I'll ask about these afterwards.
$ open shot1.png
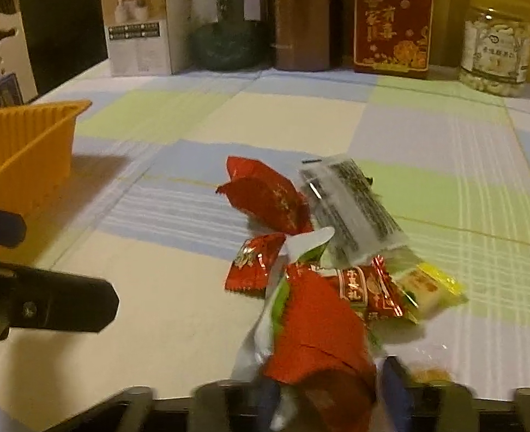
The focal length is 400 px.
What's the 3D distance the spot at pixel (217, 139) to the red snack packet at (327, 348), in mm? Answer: 303 mm
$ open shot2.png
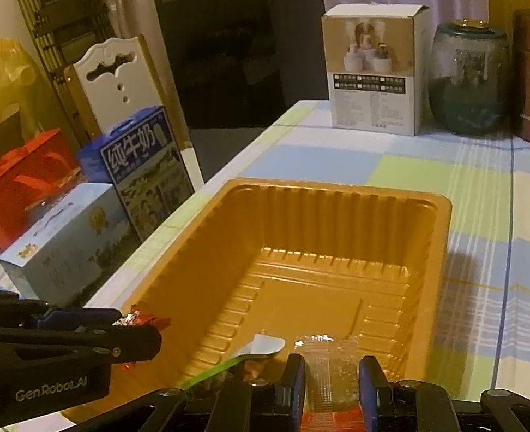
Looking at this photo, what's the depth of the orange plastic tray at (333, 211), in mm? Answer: 361 mm
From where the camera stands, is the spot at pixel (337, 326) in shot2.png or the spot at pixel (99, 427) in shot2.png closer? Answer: the spot at pixel (99, 427) in shot2.png
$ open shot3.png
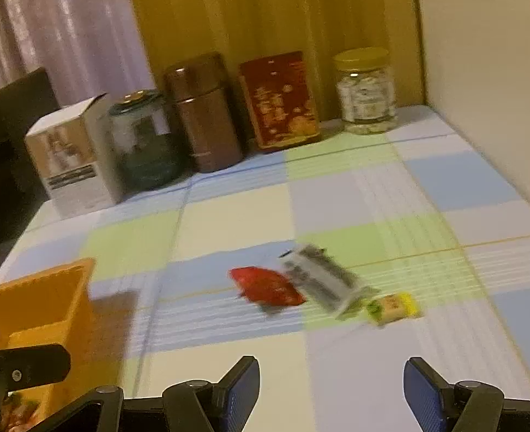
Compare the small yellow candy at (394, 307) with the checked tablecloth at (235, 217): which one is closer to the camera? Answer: the small yellow candy
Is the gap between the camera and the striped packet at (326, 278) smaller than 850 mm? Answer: yes
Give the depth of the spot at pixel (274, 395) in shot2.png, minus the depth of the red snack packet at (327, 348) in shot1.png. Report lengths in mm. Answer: -42 mm
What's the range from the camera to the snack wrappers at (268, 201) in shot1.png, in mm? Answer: 258 mm
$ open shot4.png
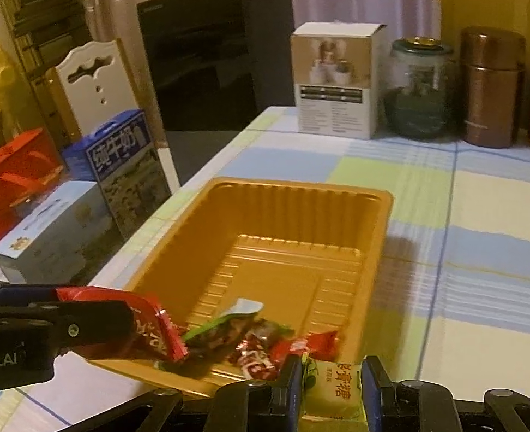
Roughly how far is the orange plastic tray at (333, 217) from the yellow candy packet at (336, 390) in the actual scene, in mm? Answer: 328 mm
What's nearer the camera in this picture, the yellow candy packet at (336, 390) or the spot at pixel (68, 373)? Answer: the yellow candy packet at (336, 390)
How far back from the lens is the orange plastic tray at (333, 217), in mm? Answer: 441 mm
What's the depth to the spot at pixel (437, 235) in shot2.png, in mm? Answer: 280 mm
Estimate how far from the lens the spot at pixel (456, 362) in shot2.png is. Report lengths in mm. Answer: 255 mm
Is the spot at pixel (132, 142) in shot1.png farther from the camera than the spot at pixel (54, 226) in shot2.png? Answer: no
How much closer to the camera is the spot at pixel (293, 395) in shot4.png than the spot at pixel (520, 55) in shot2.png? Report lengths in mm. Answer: 364 mm
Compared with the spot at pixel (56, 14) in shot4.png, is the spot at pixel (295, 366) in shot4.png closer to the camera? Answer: yes
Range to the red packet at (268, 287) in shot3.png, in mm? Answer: 382 mm
